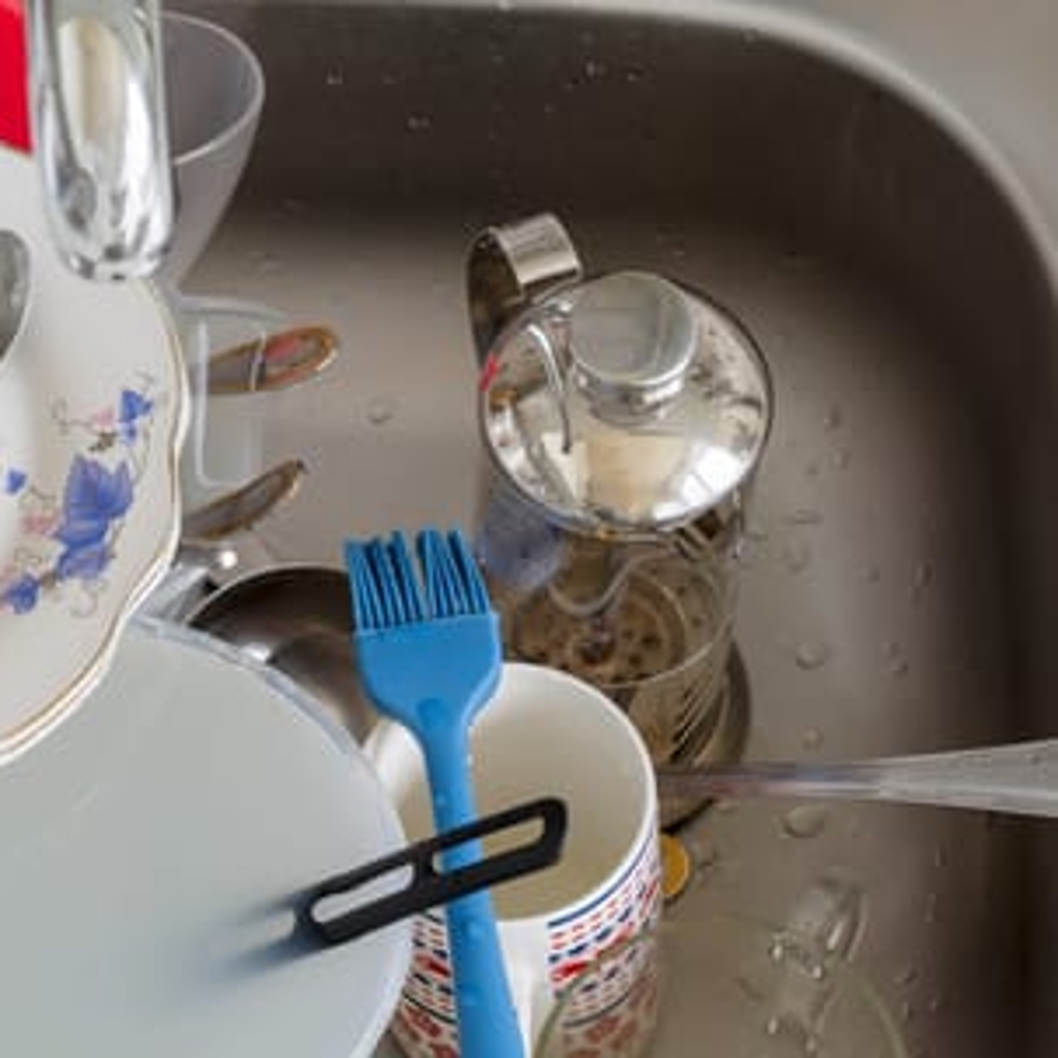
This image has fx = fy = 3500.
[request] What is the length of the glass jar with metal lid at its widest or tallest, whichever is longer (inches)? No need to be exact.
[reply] About 7 in.
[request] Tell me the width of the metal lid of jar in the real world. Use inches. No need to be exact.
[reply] About 3 in.
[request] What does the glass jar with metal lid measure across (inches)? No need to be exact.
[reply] About 3 in.
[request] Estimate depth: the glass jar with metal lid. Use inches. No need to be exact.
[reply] About 37 in.
